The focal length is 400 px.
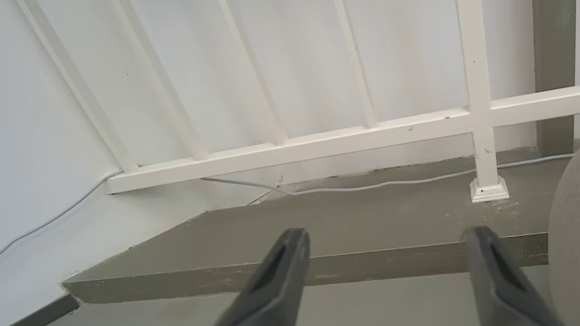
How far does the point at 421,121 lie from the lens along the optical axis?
69.7 centimetres

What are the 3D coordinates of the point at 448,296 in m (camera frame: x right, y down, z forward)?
(0.270, 0.230, 0.628)

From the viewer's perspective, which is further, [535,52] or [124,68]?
[124,68]

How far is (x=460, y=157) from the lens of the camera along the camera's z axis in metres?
0.91

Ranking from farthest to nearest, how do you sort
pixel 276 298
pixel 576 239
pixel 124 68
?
pixel 124 68
pixel 576 239
pixel 276 298

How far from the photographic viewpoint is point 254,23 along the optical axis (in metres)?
0.98

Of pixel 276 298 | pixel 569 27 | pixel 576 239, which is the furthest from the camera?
pixel 569 27

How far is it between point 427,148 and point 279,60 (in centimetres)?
41.7

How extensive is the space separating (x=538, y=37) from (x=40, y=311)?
1271 millimetres

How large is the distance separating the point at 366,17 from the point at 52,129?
0.71 metres

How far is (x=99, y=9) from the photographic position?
0.93 meters

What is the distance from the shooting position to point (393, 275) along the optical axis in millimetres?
710

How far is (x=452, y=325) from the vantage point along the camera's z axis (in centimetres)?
57.1

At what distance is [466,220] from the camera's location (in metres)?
0.68

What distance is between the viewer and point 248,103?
109.7 cm

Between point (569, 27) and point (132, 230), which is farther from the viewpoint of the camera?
point (132, 230)

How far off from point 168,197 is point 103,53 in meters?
0.35

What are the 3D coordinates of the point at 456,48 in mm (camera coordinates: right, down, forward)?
(369, -256, 857)

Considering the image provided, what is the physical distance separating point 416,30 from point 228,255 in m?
0.64

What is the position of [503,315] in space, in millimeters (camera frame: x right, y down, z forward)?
(43, 31, 71)

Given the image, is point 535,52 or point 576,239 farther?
point 535,52

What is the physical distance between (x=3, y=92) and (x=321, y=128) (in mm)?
653

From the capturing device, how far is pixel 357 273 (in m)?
0.74
